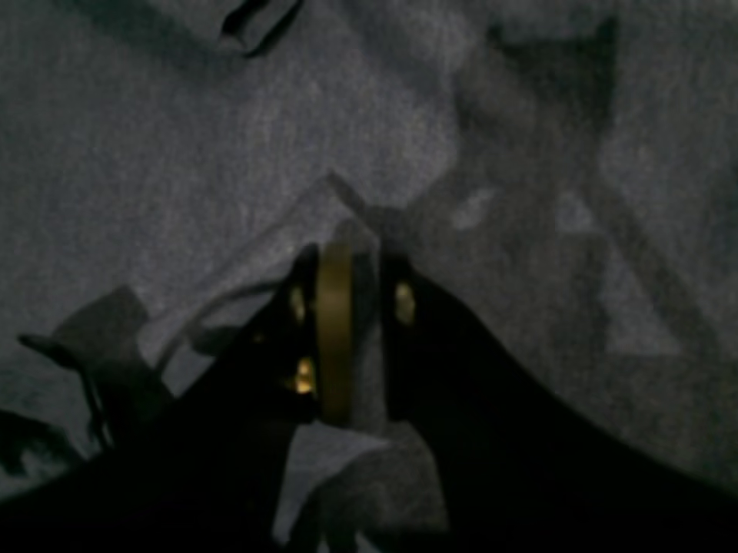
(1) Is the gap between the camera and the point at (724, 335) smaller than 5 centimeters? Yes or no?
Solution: No.
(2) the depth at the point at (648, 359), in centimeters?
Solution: 12.4 centimeters or so.
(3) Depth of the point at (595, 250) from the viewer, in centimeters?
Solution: Approximately 12.5 centimeters.
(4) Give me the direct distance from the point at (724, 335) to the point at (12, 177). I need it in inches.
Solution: It comes to 9.9 inches.
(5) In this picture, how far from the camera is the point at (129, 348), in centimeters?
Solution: I'd say 15.8 centimeters.
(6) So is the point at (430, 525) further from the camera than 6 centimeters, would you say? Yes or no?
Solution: Yes.
